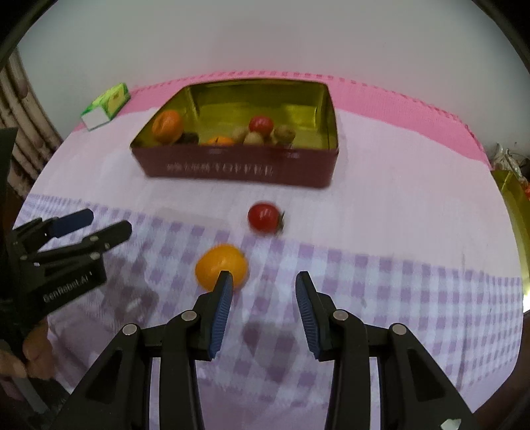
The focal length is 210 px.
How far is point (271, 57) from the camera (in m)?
0.343
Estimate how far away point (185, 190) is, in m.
0.214
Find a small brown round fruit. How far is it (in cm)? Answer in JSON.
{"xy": [252, 138], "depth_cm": 21.4}
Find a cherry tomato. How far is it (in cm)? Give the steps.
Pixel: (265, 218)
Edge pixels: (247, 217), (282, 219)
Size in the image = √((282 − 247)² + (219 − 217)²) = 35 px
True size ≈ 2.9 cm
Distance = focal length × true size / size in the image = 210 × 2.9 / 35 = 17.4 cm
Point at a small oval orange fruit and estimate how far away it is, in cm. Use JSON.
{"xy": [223, 257], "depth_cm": 14.2}
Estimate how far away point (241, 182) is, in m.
0.213
